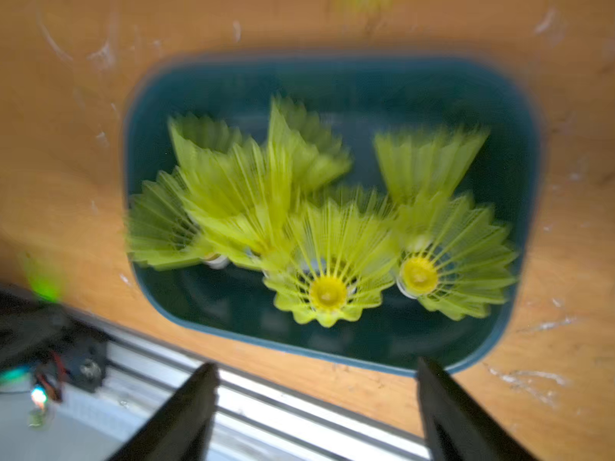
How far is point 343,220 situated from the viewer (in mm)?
142

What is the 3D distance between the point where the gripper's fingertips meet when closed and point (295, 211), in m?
0.09

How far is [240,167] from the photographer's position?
16.9cm

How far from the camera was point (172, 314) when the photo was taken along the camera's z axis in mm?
188

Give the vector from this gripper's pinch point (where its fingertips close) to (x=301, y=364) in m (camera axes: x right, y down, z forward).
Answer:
(-0.006, 0.067, 0.146)

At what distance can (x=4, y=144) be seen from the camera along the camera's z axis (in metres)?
0.29

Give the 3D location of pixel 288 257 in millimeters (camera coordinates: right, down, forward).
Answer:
(-11, 14, 146)

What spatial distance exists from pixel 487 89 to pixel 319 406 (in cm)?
26.0

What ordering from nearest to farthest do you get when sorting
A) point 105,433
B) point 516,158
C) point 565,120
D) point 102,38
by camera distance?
point 516,158 → point 565,120 → point 102,38 → point 105,433

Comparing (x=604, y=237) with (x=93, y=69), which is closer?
(x=604, y=237)

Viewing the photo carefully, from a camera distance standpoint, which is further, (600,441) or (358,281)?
(600,441)

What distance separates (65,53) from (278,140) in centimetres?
26.5

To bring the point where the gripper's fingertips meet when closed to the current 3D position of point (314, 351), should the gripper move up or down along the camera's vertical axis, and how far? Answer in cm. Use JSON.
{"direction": "down", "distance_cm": 2.2}

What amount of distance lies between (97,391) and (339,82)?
1.311 ft

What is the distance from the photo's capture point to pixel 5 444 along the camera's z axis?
1.161ft

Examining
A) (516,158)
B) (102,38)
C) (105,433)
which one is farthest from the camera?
(105,433)

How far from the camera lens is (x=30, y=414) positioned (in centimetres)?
33.3

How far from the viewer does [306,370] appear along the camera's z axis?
0.793ft

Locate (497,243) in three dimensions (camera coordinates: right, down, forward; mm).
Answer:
(100, 6, 136)

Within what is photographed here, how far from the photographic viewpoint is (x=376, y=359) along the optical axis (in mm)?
161

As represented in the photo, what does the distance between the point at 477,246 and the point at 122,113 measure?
0.32 meters

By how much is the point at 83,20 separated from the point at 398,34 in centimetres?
29.2

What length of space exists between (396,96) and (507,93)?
0.06 m

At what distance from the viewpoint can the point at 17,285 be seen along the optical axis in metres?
0.32

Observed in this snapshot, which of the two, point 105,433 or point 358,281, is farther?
point 105,433

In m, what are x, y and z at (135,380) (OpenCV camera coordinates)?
(-0.193, 0.156, 0.289)

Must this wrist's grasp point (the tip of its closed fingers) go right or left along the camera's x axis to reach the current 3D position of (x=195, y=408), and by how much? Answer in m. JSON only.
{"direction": "left", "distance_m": 0.038}
